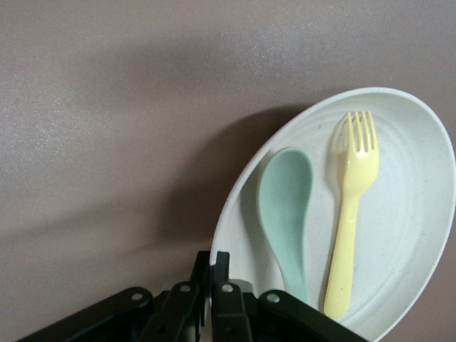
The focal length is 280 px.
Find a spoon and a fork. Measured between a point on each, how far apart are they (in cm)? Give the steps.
Spoon: pixel (286, 177), depth ≈ 16.6 cm
Fork: pixel (361, 165), depth ≈ 18.9 cm
Offset in the image plane ≈ 5.7 cm
Depth offset = 18.9 − 16.6 = 2.3 cm
Total distance = √(offset in the image plane² + depth offset²) = √(5.7² + 2.3²) = 6.1 cm
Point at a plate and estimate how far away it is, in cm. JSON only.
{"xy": [406, 214], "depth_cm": 22.8}
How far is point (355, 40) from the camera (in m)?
0.188
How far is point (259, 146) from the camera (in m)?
0.185
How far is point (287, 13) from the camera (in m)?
0.170
